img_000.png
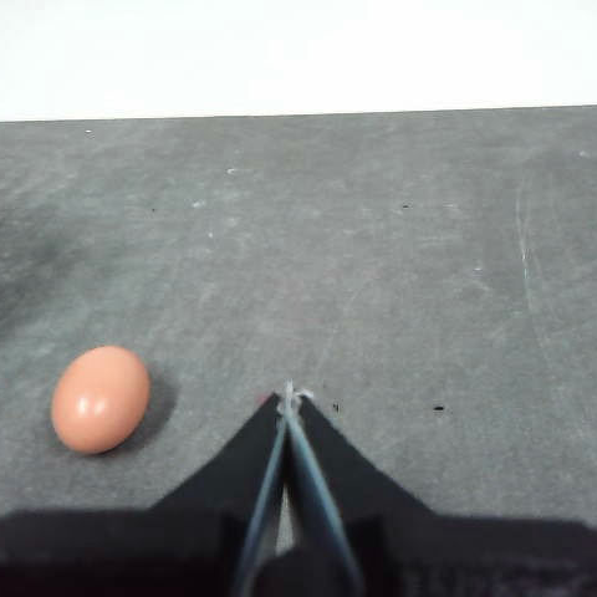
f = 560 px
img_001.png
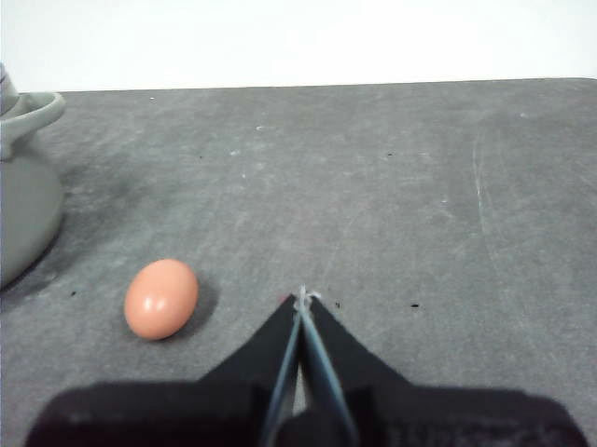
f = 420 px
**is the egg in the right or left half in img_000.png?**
left

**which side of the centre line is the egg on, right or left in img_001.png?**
left

